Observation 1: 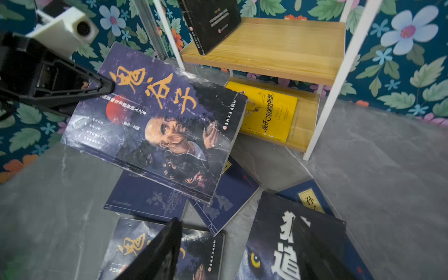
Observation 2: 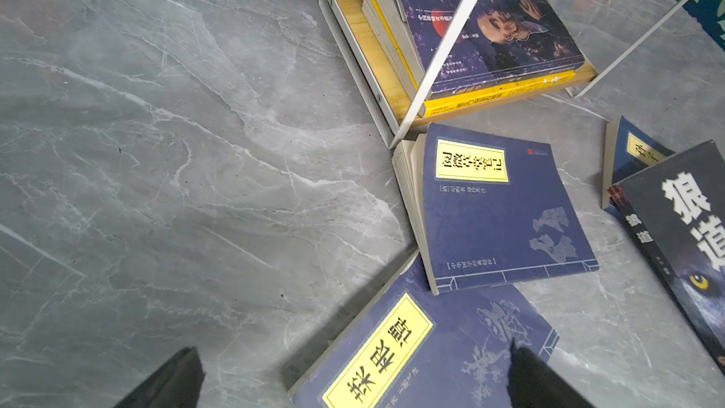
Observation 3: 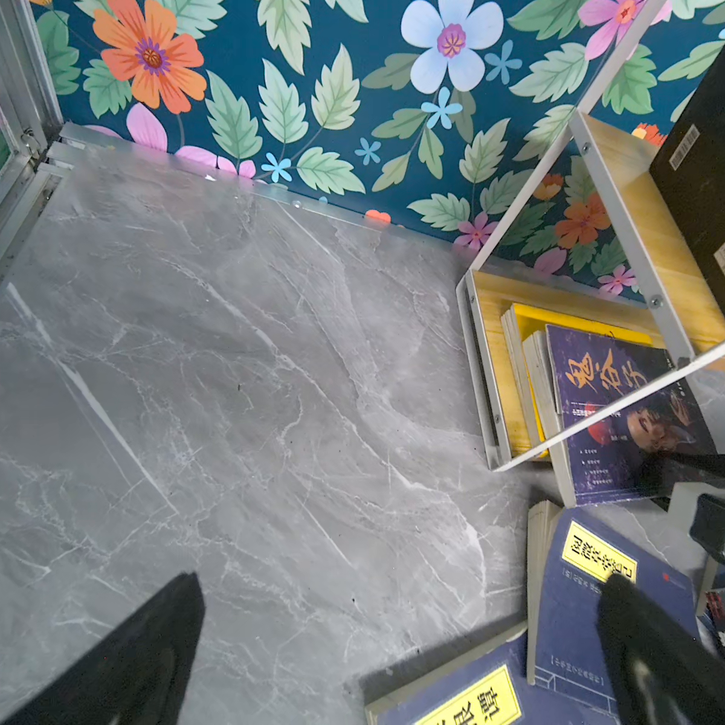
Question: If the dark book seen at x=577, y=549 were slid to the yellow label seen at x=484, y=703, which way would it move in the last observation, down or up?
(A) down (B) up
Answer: A

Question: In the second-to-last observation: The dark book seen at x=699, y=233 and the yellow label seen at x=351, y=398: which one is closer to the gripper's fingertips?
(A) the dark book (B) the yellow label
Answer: B

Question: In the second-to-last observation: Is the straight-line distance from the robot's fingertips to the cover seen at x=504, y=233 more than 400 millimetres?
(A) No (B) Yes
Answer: A

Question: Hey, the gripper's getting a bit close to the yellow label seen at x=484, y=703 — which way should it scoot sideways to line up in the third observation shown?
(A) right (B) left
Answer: A

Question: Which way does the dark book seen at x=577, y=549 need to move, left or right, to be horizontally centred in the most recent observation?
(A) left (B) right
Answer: A

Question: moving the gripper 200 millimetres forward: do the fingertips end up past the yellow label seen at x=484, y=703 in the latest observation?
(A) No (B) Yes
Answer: B

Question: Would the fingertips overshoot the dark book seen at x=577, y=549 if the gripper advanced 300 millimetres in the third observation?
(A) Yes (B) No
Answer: A

